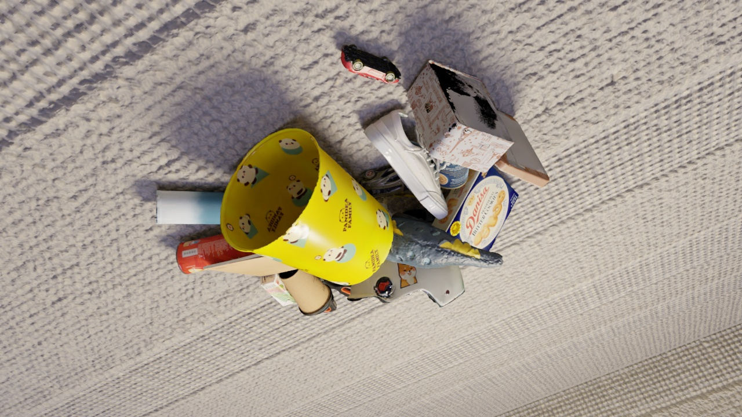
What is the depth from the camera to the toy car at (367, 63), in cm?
85.9
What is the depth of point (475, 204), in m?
1.13
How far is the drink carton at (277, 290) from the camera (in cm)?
128.9
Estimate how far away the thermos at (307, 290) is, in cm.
127.9
